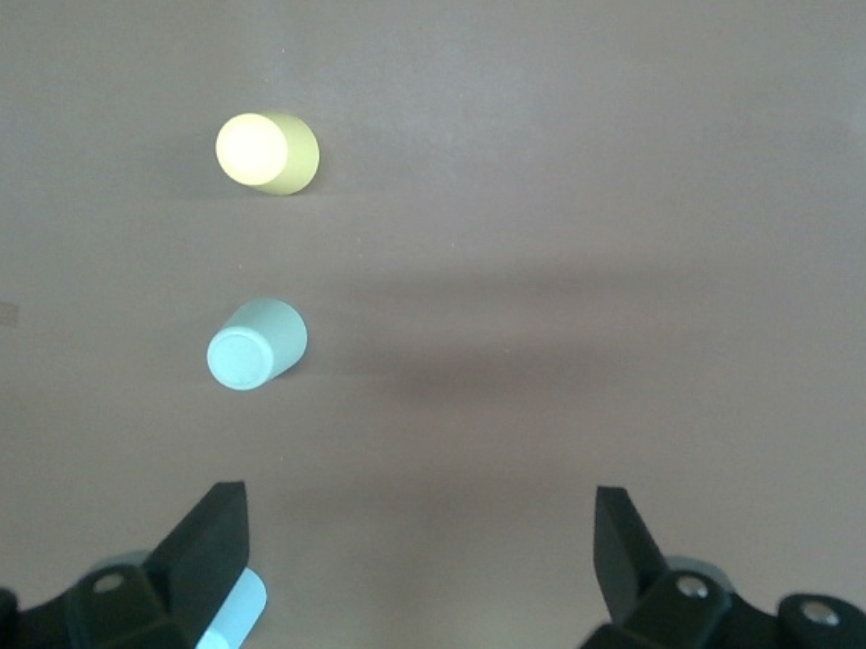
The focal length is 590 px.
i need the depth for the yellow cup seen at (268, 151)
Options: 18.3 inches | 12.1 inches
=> 18.3 inches
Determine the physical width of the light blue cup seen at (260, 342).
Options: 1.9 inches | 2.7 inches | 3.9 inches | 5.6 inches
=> 2.7 inches
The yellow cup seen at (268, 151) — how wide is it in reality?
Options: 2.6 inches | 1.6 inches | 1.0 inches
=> 2.6 inches
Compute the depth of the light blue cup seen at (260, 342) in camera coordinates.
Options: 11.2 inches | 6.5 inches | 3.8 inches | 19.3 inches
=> 19.3 inches
